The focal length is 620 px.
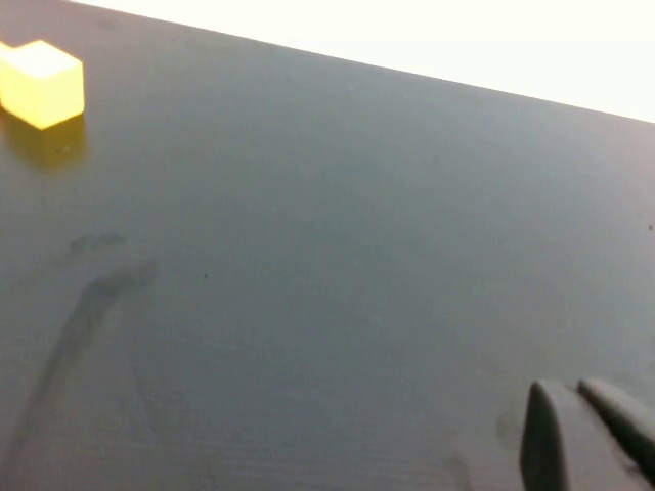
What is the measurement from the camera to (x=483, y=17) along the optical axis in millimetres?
591

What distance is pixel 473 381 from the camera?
0.32 metres

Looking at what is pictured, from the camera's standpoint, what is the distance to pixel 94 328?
28.6cm

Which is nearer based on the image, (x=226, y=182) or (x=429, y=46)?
(x=226, y=182)

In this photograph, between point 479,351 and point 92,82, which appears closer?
point 479,351

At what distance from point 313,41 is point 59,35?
0.23 m

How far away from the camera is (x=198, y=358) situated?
28.7 centimetres

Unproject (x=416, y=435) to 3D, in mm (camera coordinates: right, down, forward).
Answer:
(44, 84, 285)

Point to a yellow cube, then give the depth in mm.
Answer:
[40,82], 387 mm

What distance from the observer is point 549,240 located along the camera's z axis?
43.7 cm

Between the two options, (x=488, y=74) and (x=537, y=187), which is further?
(x=488, y=74)

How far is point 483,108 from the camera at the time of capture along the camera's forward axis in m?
0.58

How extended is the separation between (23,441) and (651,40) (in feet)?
2.07

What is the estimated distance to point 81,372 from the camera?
0.27 m

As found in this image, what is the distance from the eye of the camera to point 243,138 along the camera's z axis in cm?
44.6

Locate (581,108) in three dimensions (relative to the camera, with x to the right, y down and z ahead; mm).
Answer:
(269, -147, 639)

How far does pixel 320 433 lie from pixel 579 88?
514 millimetres

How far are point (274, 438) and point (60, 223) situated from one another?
0.17m
